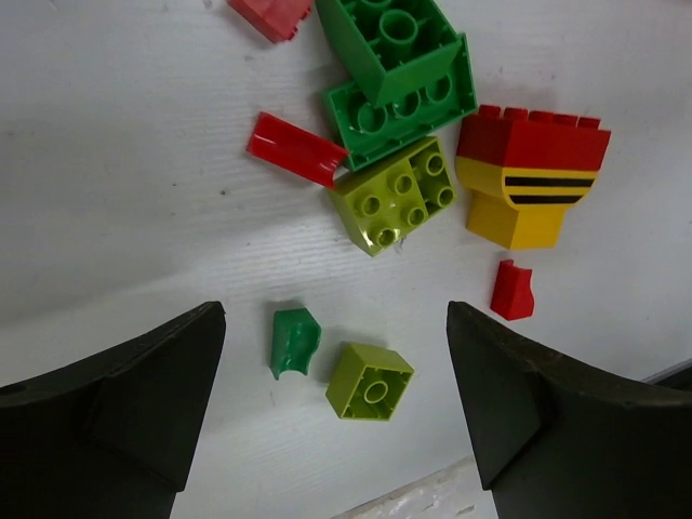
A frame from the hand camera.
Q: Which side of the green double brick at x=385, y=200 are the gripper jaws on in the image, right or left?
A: Left
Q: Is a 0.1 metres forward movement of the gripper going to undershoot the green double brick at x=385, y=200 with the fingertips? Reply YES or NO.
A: NO
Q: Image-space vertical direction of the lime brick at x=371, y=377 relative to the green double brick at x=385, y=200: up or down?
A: Down
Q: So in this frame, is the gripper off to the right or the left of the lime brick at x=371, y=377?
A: Left
